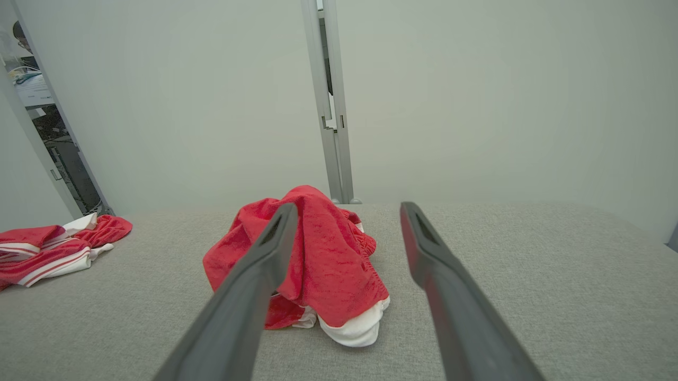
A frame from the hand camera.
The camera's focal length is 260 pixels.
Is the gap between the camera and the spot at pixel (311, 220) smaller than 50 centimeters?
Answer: Yes.
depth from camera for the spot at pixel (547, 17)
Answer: 55.4 centimeters.
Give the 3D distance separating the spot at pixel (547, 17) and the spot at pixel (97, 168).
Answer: 148.0 centimeters.
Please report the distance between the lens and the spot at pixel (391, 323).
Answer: 25.6 centimeters.
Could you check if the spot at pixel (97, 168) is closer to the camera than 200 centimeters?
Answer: Yes.
